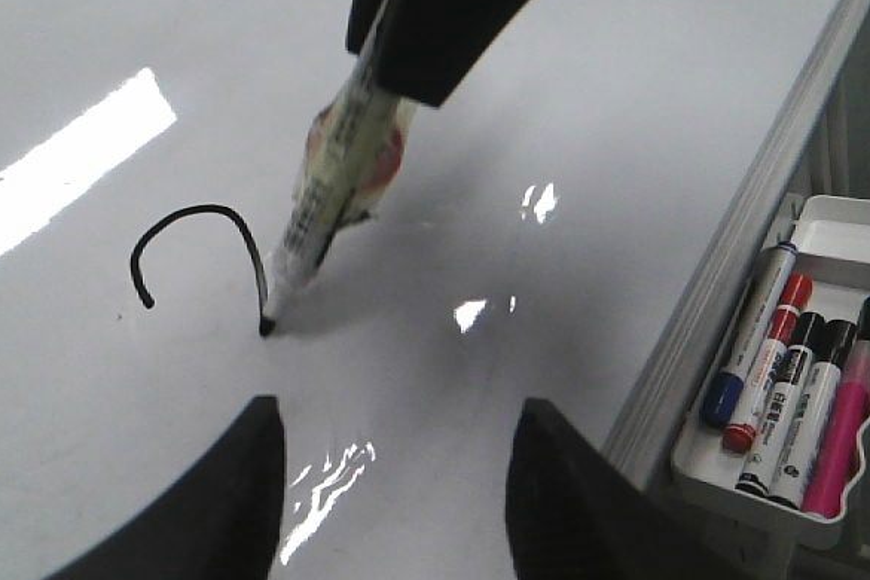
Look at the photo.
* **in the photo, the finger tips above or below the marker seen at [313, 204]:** Below.
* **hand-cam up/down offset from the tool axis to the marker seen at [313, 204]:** 0.8 centimeters up.
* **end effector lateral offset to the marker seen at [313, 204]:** 2.3 centimeters left.
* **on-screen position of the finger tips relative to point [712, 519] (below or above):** Above.
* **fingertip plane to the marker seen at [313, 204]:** 10.4 centimeters.
